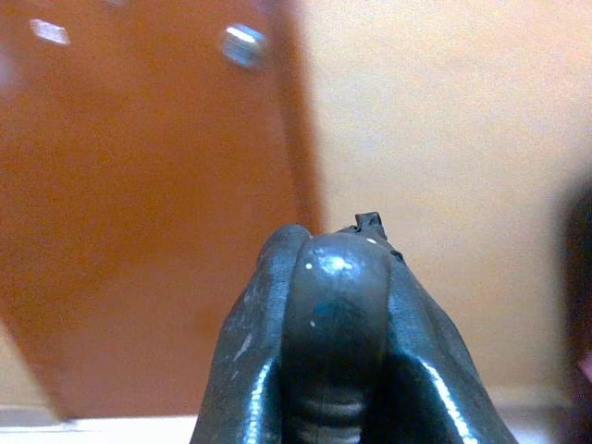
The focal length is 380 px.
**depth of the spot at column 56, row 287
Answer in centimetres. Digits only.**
88

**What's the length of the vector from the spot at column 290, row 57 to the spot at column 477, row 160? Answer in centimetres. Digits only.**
36

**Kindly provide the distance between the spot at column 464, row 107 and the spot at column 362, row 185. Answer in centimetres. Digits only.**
21

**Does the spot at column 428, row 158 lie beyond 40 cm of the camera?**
yep

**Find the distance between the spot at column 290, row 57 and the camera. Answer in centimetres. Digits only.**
59

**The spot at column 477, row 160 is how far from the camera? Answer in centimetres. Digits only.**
64

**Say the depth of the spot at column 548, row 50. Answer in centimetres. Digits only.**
55

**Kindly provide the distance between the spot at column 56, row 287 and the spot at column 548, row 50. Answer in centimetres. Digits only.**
107

